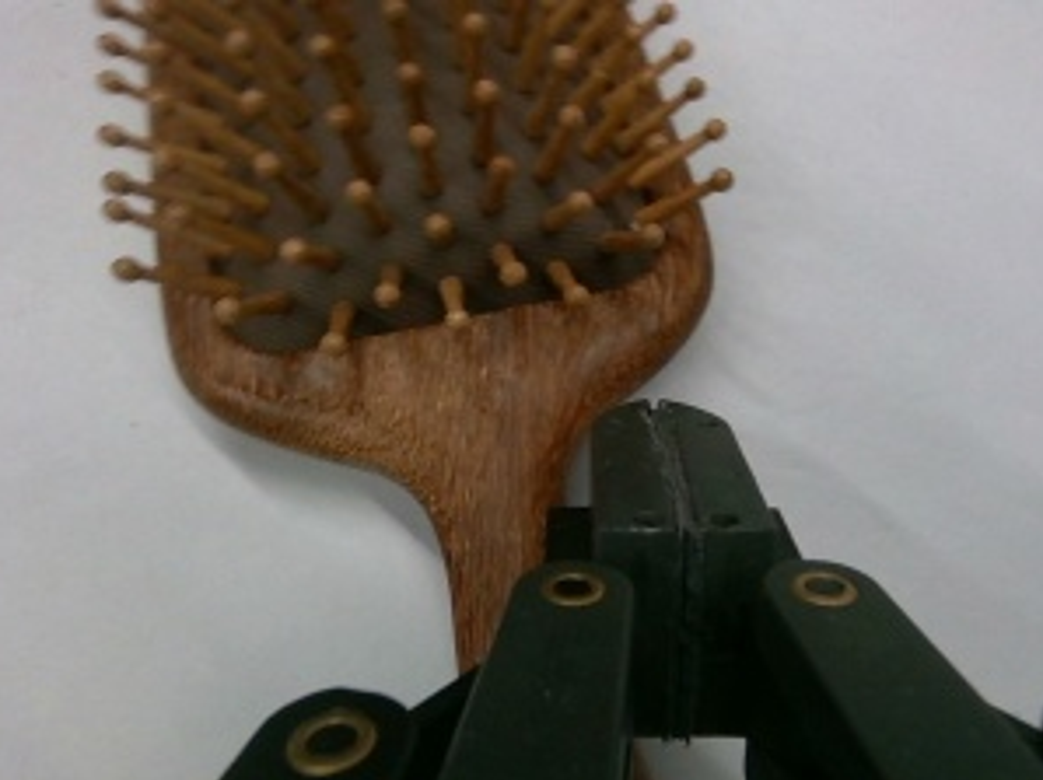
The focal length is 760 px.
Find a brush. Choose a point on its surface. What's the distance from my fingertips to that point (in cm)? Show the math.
Where the fingertips would meet: pixel (650, 463), depth: about 11.2 cm
Brush: pixel (414, 201), depth: about 9.9 cm
Ahead = object depth - fingertip depth = 9.9 - 11.2 = -1.3 cm
Right of the fingertips: about -3.2 cm
Down from the fingertips: about -3.5 cm
Distance = sqrt(ahead^2 + right^2 + down^2) = sqrt((-1.3)^2 + (-3.2)^2 + (-3.5)^2) = 4.9 cm
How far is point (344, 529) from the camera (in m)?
0.12
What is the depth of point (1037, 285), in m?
0.14
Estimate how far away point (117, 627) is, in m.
0.11
